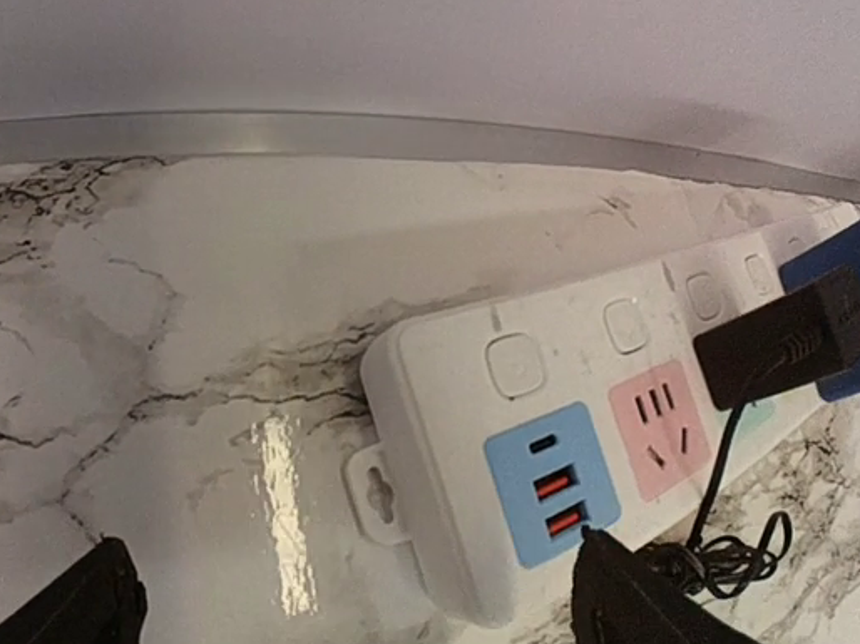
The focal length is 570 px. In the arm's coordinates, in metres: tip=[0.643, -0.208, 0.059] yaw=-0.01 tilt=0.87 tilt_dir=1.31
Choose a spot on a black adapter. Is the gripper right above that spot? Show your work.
Black adapter: at (810, 335)
Where the gripper would land: (306, 555)
Offset right in the picture ≈ 0.117 m
Offset up in the picture ≈ 0.042 m
Picture right, in the arm's axes = (cos(yaw), sin(yaw)) = (cos(-0.01), sin(-0.01)) = (1.000, -0.010)
Picture up, in the arm's axes = (-sin(yaw), cos(yaw)) = (0.010, 1.000)
Move = offset right · picture right + offset up · picture up = 0.117 · (1.000, -0.010) + 0.042 · (0.010, 1.000) = (0.117, 0.041) m
Target = tip + move = (0.643, -0.208) + (0.117, 0.041) = (0.760, -0.167) m
Distance to move = √(0.117² + 0.041²) = 0.124 m
Lined up (within 0.02 m)? 0.124 ≥ 0.02, so no
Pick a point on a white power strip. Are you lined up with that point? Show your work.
White power strip: at (546, 414)
Where the gripper would land: (306, 555)
Offset right in the picture ≈ 0.054 m
Offset up in the picture ≈ 0.034 m
Picture right, in the arm's axes = (cos(yaw), sin(yaw)) = (cos(-0.01), sin(-0.01)) = (1.000, -0.010)
Picture up, in the arm's axes = (-sin(yaw), cos(yaw)) = (0.010, 1.000)
Move = offset right · picture right + offset up · picture up = 0.054 · (1.000, -0.010) + 0.034 · (0.010, 1.000) = (0.054, 0.033) m
Target = tip + move = (0.643, -0.208) + (0.054, 0.033) = (0.697, -0.175) m
Distance to move = √(0.054² + 0.033²) = 0.063 m
Lined up (within 0.02 m)? 0.063 ≥ 0.02, so no
